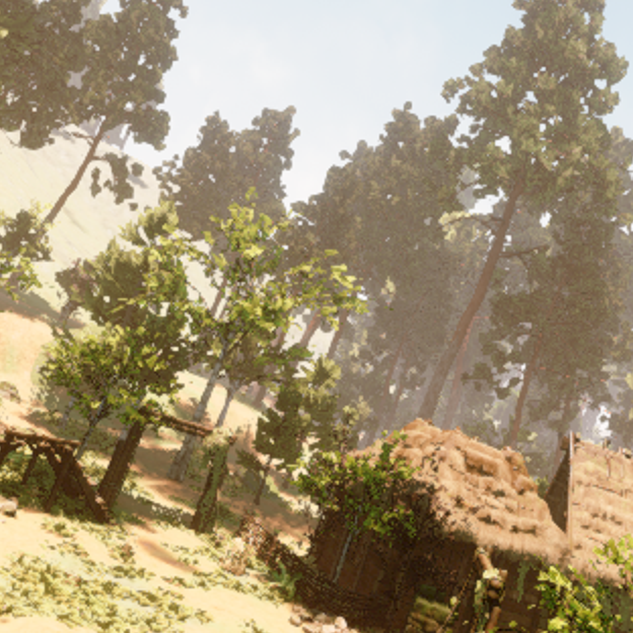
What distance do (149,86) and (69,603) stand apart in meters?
48.8

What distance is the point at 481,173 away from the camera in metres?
56.2

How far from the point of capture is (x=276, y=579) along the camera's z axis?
20467 mm

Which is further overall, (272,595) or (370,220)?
(370,220)

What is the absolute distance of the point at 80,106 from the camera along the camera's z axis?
5462 centimetres

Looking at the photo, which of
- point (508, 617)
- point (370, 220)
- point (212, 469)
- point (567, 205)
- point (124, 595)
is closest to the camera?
point (124, 595)

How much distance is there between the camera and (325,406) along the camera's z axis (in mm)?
43823

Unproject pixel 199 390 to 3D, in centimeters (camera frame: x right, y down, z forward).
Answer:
(-939, 587, 5397)

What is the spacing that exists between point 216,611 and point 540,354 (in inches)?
2066

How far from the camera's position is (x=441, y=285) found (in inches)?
2754

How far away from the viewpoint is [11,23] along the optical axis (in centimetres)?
4507

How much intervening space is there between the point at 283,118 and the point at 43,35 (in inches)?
1051

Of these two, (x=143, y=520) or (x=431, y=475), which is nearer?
(x=431, y=475)

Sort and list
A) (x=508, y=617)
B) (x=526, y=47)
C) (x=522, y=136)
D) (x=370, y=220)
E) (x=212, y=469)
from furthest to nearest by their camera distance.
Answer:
(x=370, y=220), (x=526, y=47), (x=522, y=136), (x=212, y=469), (x=508, y=617)

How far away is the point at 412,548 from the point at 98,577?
8558mm

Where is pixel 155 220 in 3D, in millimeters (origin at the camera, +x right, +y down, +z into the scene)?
(-9950, -6129, 40695)

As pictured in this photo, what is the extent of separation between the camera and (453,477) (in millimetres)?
22055

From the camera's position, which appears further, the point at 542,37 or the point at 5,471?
the point at 542,37

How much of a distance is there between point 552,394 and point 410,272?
60.9 feet

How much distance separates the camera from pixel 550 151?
5481 cm

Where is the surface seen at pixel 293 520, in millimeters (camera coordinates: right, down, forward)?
(-1108, 10363, 34104)

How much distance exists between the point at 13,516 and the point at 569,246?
54106 millimetres

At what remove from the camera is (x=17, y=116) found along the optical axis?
5216 cm
